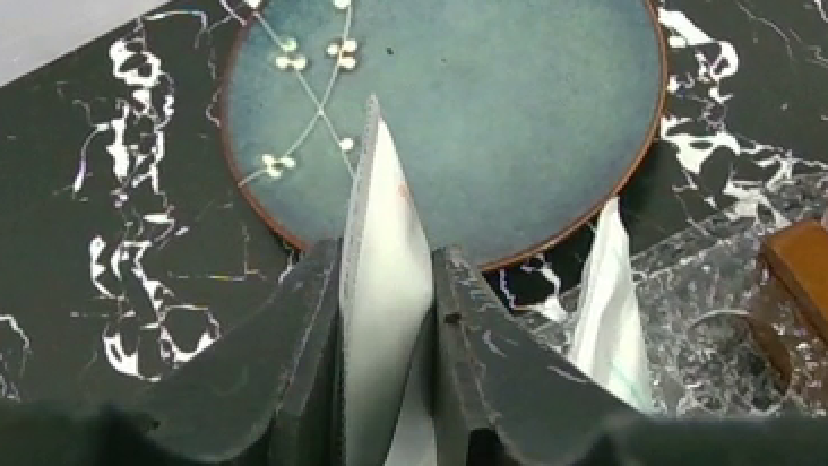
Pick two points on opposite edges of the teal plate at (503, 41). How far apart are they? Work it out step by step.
Real size ~ 21.0 cm
Opposite edges: (232, 60), (662, 108)
Apparent size = sqrt((662 - 232)**2 + (108 - 60)**2) = 433 px
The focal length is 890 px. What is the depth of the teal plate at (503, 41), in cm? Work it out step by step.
Depth = focal length * real size / apparent size = 890 * 21.0 / 433 = 43.2 cm
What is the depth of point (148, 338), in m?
0.41
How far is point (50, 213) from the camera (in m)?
0.45
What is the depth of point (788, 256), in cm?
28.4
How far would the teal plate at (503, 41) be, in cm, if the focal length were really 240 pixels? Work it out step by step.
Depth = focal length * real size / apparent size = 240 * 21.0 / 433 = 11.6 cm
